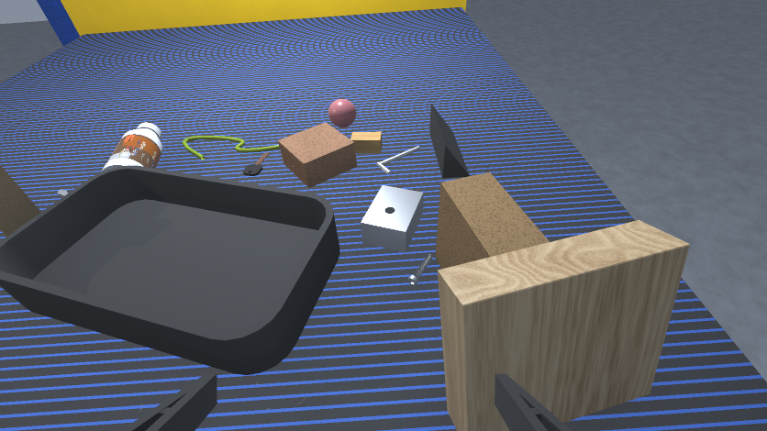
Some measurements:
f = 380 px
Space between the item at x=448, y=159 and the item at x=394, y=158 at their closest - 18 mm
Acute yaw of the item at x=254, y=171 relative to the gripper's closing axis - 74 deg
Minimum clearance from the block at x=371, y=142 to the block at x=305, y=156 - 12 mm
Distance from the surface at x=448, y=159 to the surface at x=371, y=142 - 109 mm
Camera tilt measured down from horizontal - 42 deg
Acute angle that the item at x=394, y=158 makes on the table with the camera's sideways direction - 35 deg
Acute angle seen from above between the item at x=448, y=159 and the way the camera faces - 1 deg
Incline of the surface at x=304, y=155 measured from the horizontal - 1 deg
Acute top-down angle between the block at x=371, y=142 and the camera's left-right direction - 4 deg
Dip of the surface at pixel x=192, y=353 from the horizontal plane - 90 deg
